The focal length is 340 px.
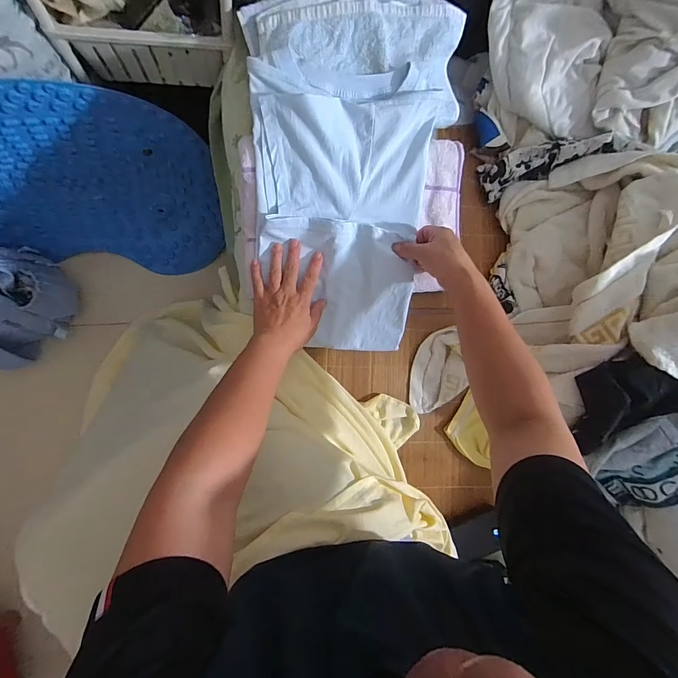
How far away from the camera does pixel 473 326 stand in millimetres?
429

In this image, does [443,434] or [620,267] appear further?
[443,434]

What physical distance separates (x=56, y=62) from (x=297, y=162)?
42.9 centimetres

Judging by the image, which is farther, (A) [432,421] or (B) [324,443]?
(A) [432,421]

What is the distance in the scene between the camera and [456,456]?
2.005ft

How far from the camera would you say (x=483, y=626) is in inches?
8.76

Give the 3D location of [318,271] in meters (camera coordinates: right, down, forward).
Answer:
(-0.030, -0.099, 0.504)

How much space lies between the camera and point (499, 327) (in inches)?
16.03

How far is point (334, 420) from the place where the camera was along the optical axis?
0.527m

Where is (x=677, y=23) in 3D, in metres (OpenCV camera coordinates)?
(0.459, -0.428, 0.463)

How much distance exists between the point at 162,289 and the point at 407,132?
0.854 m

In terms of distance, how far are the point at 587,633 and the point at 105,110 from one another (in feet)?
2.893

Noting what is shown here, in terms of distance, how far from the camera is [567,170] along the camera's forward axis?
555 millimetres

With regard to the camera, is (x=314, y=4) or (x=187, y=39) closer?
(x=314, y=4)

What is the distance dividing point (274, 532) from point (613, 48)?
2.751 feet

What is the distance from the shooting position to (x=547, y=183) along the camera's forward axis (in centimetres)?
58.3

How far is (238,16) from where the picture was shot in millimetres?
481

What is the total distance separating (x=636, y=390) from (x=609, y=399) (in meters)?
0.033

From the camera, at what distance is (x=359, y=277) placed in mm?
522

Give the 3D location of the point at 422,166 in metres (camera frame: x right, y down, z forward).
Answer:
(0.124, -0.257, 0.510)

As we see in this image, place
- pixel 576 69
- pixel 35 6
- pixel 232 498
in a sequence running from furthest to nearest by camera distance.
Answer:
pixel 576 69
pixel 35 6
pixel 232 498

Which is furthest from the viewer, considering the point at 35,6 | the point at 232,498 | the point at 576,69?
the point at 576,69

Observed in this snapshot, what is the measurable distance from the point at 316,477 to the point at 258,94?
1.663 ft
